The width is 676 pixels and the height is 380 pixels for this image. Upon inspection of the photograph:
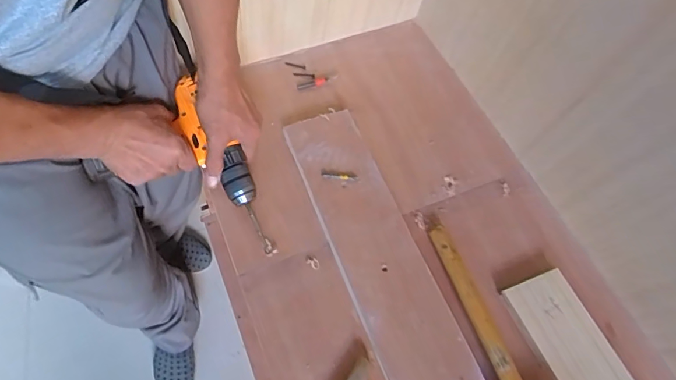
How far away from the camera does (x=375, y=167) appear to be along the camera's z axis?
2.029ft

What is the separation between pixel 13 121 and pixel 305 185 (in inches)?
14.05

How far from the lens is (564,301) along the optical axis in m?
0.568

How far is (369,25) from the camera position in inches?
28.93

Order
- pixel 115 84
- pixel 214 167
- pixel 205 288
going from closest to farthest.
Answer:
pixel 115 84
pixel 214 167
pixel 205 288

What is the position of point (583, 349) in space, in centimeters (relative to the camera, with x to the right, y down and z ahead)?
(27.2, 18.0, 55.2)

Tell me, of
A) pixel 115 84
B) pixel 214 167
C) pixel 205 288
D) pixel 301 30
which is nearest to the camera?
pixel 115 84

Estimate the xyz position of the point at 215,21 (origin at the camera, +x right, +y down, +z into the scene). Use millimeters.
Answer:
(-133, -183, 446)

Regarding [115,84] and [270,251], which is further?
[270,251]

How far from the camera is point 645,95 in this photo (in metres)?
0.493

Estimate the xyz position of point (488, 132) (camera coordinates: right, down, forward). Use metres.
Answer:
(0.220, -0.089, 0.694)

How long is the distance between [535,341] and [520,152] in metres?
0.262

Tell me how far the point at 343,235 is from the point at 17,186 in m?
0.378

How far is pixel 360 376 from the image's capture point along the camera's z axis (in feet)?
1.641

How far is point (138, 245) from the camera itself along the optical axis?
61.8 cm

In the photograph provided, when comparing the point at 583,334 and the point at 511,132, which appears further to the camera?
the point at 511,132

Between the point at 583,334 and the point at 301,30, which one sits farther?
the point at 301,30

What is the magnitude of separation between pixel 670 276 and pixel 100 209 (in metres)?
0.676

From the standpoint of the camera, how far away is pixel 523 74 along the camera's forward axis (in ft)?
2.053

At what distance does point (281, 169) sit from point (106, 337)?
2.663 ft

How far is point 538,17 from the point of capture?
0.574 meters

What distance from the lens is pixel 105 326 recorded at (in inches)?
42.94

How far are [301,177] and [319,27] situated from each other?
255 mm
